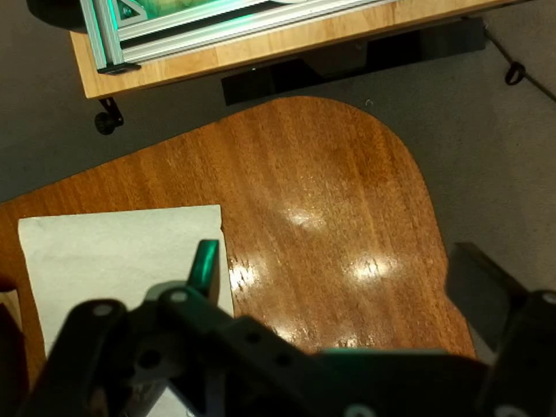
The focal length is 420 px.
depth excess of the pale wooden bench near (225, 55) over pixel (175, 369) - 33.0 centimeters
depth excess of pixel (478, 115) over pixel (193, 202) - 64.6 centimeters
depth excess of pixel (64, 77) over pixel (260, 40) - 87.2 centimeters
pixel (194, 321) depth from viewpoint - 10.2 centimeters
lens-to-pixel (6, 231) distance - 54.5 centimeters
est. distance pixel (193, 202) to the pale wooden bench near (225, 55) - 16.5 centimeters
